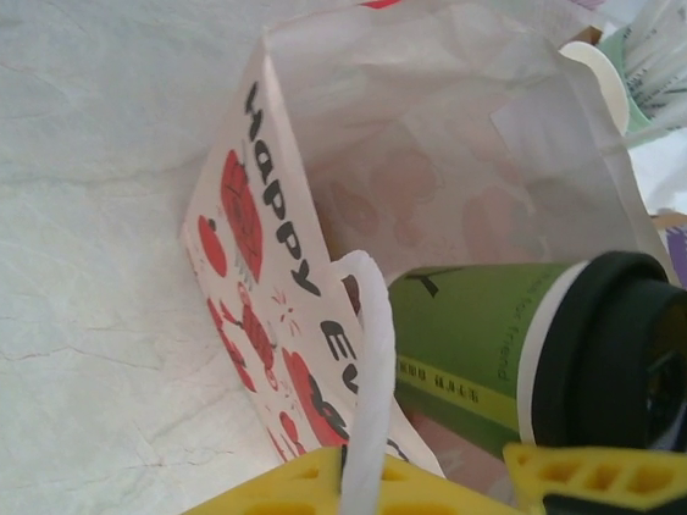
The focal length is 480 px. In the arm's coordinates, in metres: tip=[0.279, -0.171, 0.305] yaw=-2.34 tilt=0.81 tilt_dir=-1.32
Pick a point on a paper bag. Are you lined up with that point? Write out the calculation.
Paper bag: at (503, 159)
Spot straight below the gripper: (152, 419)
Gap right in the picture ≈ 0.129 m
Gap up in the picture ≈ 0.130 m
Picture right, in the arm's axes = (cos(yaw), sin(yaw)) = (cos(-2.34), sin(-2.34)) = (-0.696, -0.718)
Picture up, in the arm's axes = (-sin(yaw), cos(yaw)) = (0.718, -0.696)
Move = gap right × picture right + gap up × picture up = 0.129 × (-0.696, -0.718) + 0.130 × (0.718, -0.696) = (0.004, -0.183) m
Target = tip + move = (0.279, -0.171) + (0.004, -0.183) = (0.283, -0.354) m
Distance to move = √(0.004² + (-0.183)²) = 0.183 m
Lined up (within 0.02 m)? 0.183 ≥ 0.02, so no
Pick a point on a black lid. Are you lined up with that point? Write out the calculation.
Black lid: at (619, 366)
Spot straight below the gripper: (152, 419)
Gap right in the picture ≈ 0.083 m
Gap up in the picture ≈ 0.022 m
Picture right, in the arm's axes = (cos(yaw), sin(yaw)) = (cos(-2.34), sin(-2.34)) = (-0.696, -0.718)
Picture up, in the arm's axes = (-sin(yaw), cos(yaw)) = (0.718, -0.696)
Move = gap right × picture right + gap up × picture up = 0.083 × (-0.696, -0.718) + 0.022 × (0.718, -0.696) = (-0.042, -0.075) m
Target = tip + move = (0.279, -0.171) + (-0.042, -0.075) = (0.237, -0.246) m
Distance to move = √((-0.042)² + (-0.075)²) = 0.086 m
Lined up (within 0.02 m)? 0.086 ≥ 0.02, so no
